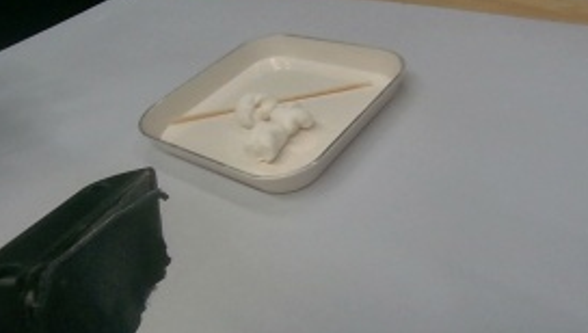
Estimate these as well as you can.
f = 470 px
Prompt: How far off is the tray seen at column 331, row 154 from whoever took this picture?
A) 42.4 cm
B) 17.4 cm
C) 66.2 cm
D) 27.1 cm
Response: D

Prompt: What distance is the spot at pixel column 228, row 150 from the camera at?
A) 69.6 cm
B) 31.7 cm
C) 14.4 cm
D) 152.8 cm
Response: B

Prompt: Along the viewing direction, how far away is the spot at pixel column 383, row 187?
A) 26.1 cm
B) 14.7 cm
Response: A

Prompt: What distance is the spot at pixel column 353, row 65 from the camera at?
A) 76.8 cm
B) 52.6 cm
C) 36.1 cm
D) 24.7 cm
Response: C

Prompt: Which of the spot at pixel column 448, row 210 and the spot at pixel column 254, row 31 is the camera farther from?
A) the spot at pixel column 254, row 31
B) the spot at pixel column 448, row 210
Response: A

